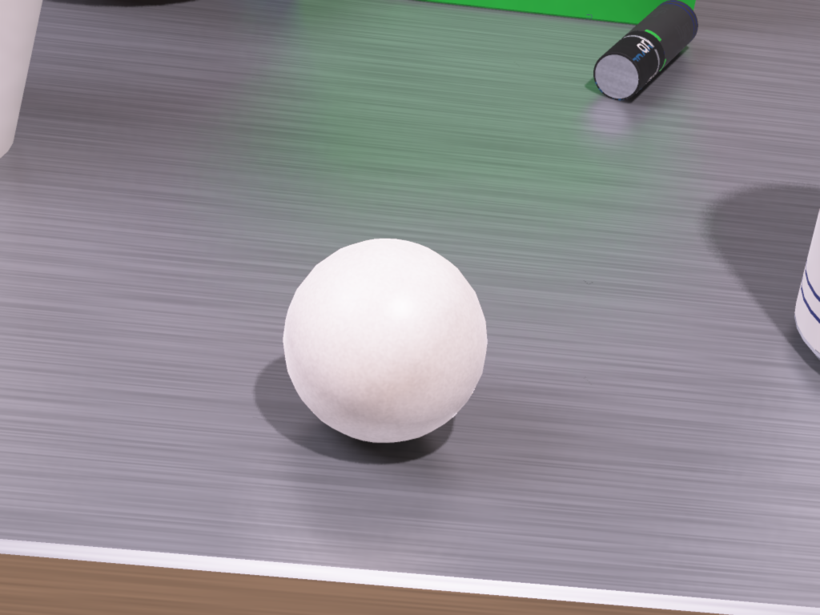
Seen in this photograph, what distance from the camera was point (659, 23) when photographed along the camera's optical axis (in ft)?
2.370

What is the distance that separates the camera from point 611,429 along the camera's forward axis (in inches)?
21.73

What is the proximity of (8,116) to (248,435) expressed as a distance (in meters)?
0.131

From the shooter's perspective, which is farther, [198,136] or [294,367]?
[198,136]

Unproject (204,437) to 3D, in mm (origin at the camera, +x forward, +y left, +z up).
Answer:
(526, 43, -27)

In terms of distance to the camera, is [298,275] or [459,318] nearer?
[459,318]

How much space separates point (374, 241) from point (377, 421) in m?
0.038

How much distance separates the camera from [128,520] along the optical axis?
49.6 centimetres

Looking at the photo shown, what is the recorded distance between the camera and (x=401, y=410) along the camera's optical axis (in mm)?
513

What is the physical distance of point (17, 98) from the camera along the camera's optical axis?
2.025 feet

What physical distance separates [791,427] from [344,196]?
13.4cm

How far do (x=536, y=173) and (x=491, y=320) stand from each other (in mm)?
82

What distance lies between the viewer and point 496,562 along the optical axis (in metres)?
0.501

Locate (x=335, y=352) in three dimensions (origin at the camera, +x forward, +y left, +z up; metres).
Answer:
(0.510, 0.015, -0.009)

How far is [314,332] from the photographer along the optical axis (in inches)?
20.17

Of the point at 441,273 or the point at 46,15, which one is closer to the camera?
the point at 441,273

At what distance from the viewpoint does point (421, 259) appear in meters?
0.518
